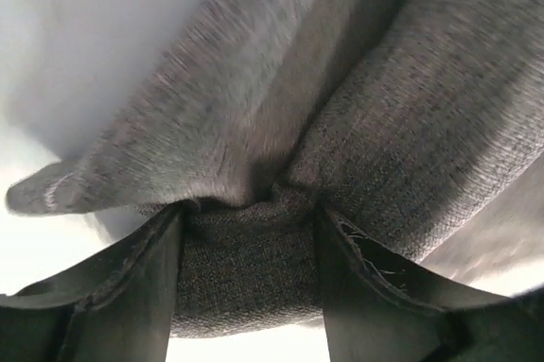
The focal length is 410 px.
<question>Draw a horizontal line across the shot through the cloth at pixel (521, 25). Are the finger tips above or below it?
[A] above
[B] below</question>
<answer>B</answer>
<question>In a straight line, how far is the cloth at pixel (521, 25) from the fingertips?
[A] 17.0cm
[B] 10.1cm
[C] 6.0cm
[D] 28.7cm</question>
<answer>B</answer>
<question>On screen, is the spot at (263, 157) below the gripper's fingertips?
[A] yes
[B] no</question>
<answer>B</answer>
